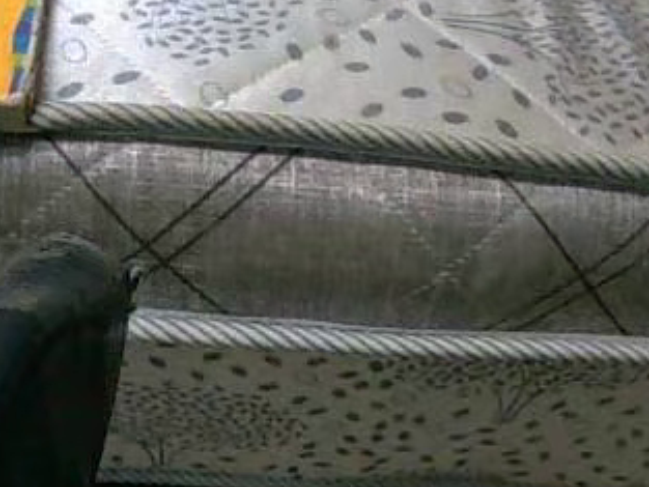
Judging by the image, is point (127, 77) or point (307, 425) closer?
point (127, 77)

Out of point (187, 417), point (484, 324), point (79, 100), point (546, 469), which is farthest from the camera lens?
point (546, 469)

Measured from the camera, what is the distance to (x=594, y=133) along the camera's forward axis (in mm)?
301

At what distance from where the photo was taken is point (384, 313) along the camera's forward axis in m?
0.297

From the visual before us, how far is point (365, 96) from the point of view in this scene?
0.959 ft

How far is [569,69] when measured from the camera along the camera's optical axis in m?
0.320

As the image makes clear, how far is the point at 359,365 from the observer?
31.6cm

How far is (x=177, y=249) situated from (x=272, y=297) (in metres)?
0.037

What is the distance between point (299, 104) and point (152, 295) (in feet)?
0.268

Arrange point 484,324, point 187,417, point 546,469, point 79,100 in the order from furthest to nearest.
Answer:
point 546,469 > point 187,417 > point 484,324 > point 79,100

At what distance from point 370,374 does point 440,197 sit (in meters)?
0.080

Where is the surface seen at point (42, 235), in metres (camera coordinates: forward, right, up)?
(0.271, -0.090, 0.002)

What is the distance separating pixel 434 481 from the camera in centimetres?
40.5

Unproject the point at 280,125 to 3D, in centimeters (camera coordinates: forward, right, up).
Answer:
(27.4, -1.4, 3.8)

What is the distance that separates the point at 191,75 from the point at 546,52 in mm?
137

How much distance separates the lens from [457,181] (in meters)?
0.280

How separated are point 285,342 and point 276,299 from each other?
1.8cm

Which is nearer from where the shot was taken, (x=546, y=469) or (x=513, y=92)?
(x=513, y=92)

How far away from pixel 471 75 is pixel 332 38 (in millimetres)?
53

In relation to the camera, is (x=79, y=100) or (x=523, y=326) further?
(x=523, y=326)

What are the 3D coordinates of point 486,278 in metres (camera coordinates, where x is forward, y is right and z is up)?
(0.292, 0.056, -0.012)

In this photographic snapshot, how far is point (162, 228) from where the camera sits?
0.274 meters

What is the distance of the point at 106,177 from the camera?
26.6cm
